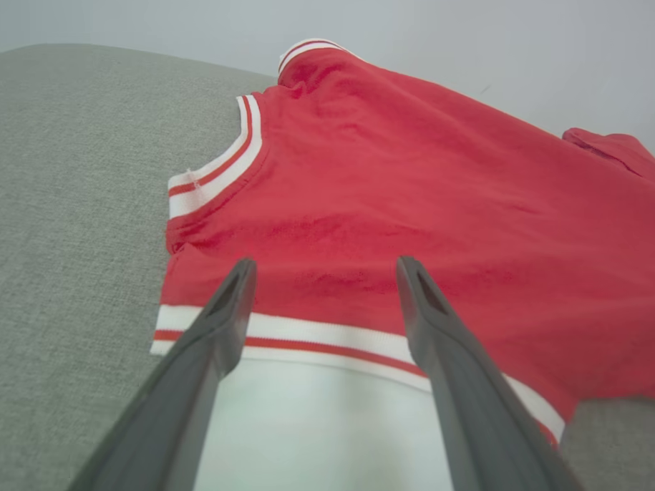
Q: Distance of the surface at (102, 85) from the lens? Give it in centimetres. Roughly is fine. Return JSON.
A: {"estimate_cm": 28}
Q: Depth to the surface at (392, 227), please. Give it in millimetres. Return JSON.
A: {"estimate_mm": 194}
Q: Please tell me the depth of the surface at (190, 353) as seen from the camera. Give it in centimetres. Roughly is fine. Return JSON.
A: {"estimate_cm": 7}
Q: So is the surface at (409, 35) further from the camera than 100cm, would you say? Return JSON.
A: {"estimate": false}
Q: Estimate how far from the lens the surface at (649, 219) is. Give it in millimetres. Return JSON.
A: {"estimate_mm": 238}
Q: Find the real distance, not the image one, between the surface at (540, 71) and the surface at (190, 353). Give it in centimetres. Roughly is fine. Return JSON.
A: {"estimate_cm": 66}
